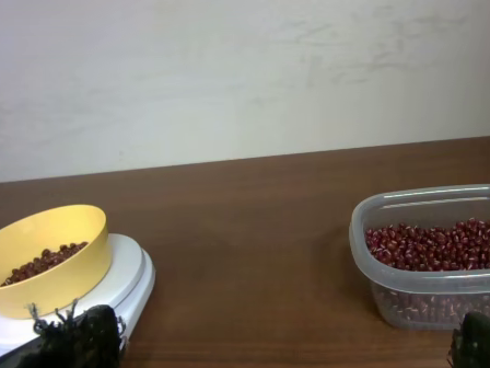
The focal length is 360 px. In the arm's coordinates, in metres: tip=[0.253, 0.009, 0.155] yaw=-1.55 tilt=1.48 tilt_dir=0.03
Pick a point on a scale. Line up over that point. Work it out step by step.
Scale: pixel (127, 282)
Where the gripper would land: below the image
Gap right in the image ≈ -0.168 m
Gap up in the image ≈ 0.177 m
Image right, in the arm's axes = (cos(yaw), sin(yaw)) = (cos(-1.55), sin(-1.55)) = (0.021, -1.000)
Image up, in the arm's axes = (-sin(yaw), cos(yaw)) = (1.000, 0.021)
Move = gap right × image right + gap up × image up = -0.168 × (0.021, -1.000) + 0.177 × (1.000, 0.021) = (0.173, 0.172) m
Goal = tip + move = (0.253, 0.009) + (0.173, 0.172) = (0.426, 0.181) m
Distance to move = √(0.173² + 0.172²) = 0.244 m
Lined up before the move (within 0.02 m)? 0.244 ≥ 0.02, so no
